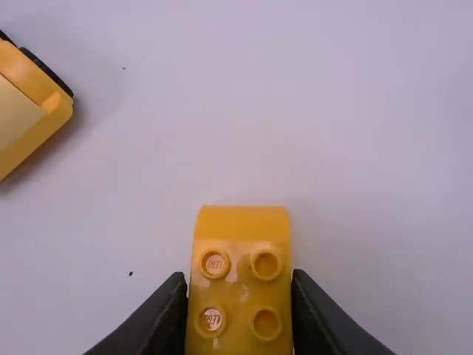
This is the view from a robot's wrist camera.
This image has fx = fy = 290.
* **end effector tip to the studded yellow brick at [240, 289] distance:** 0.9 cm
